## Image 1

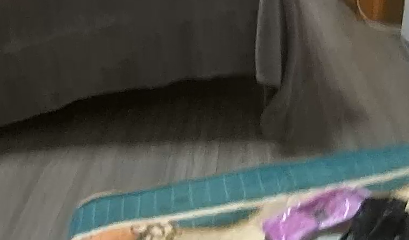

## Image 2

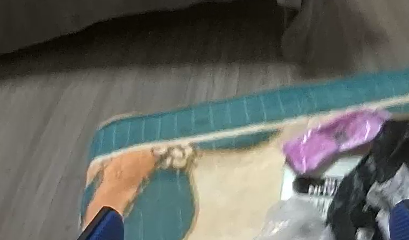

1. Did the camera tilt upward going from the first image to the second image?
No
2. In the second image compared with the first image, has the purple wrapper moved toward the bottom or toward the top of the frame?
Toward the top
